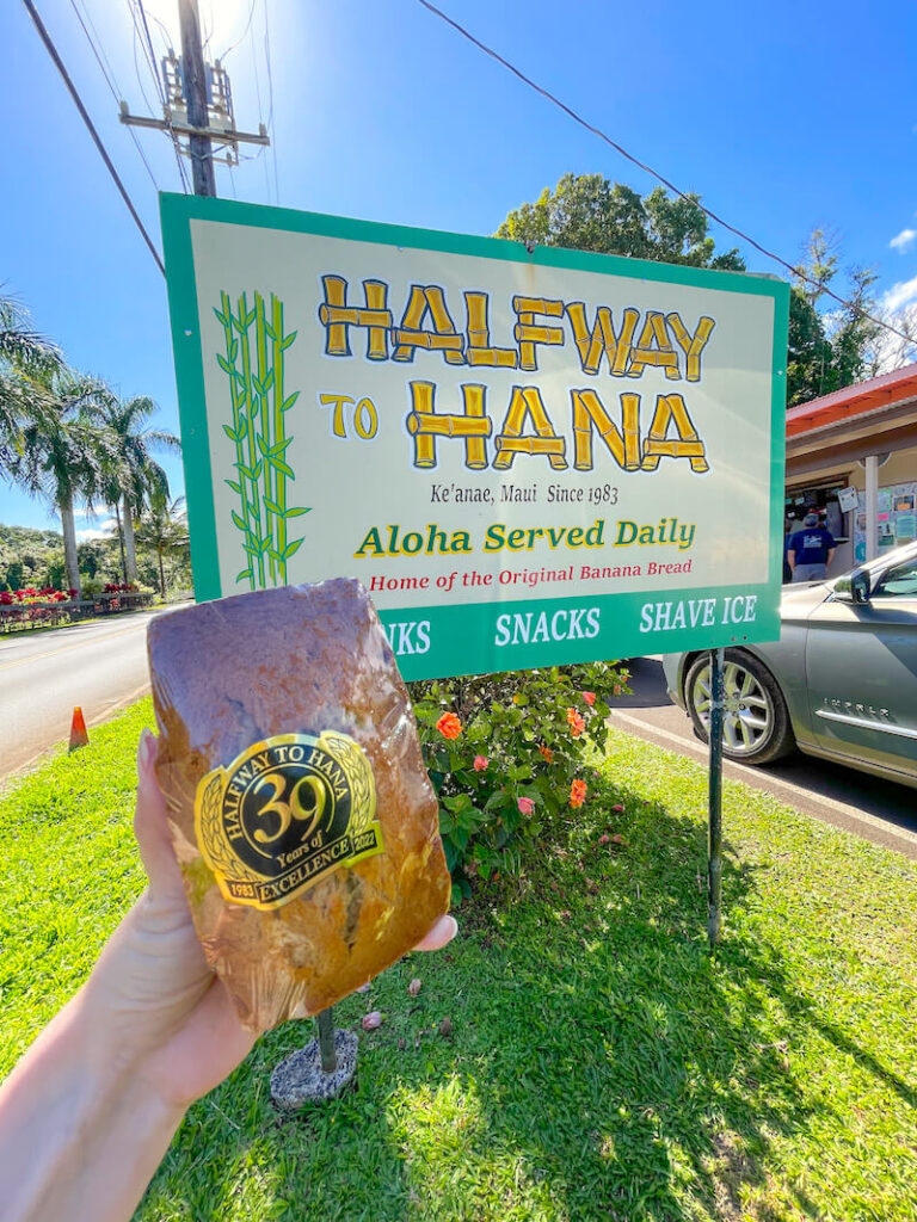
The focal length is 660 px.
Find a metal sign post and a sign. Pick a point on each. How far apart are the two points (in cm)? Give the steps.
Metal sign post: pixel (714, 806), depth ≈ 200.9 cm
Sign: pixel (480, 436), depth ≈ 170.3 cm
Difference in the image plane ≈ 127.0 cm
Depth difference = 200.9 - 170.3 = 30.6 cm
Distance = √(difference in the image plane² + depth difference²) = √(127.0² + 30.6²) = 130.6 cm
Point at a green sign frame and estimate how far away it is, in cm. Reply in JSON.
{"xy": [478, 619], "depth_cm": 174.7}
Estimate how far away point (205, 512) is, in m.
1.510
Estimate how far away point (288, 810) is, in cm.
91.4
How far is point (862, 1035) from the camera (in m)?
1.734
